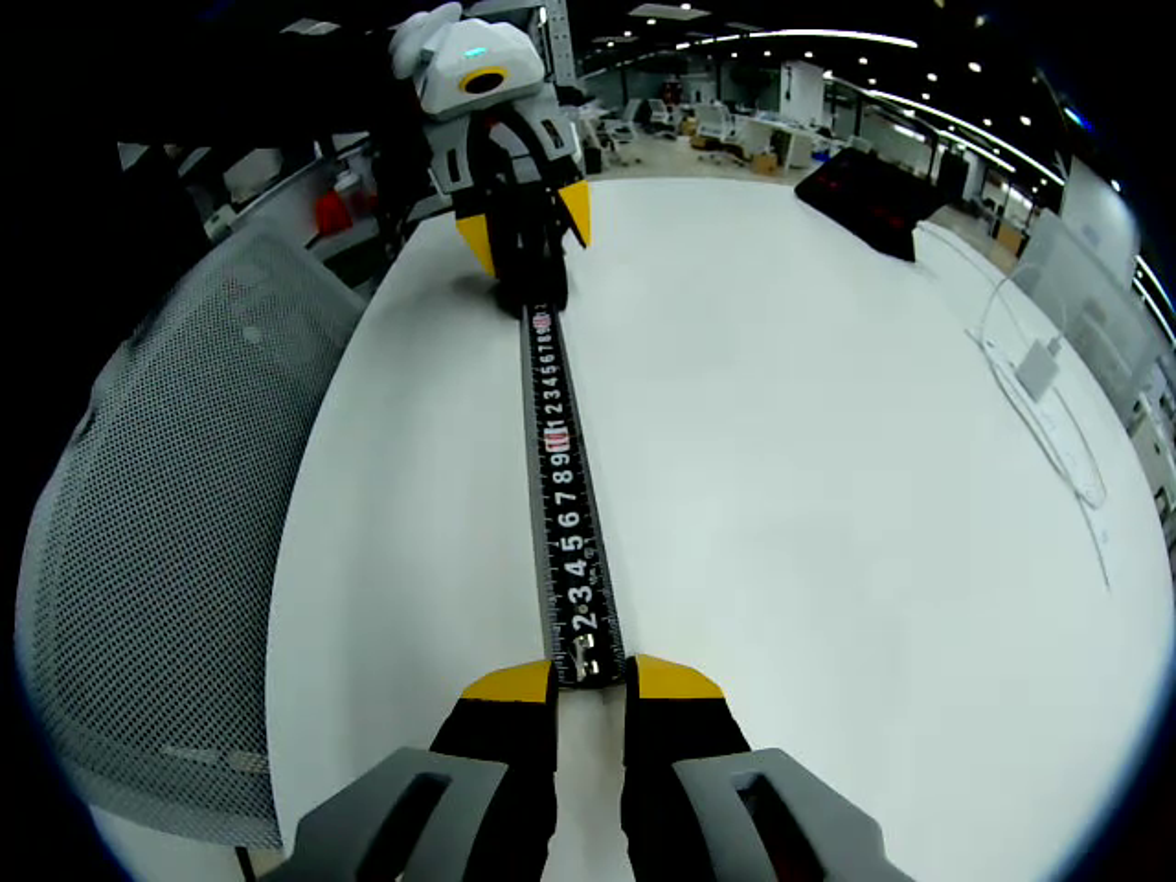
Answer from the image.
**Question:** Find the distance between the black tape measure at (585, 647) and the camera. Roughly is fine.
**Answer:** approx. 118 millimetres

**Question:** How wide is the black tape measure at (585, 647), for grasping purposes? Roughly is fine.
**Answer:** approx. 24 millimetres

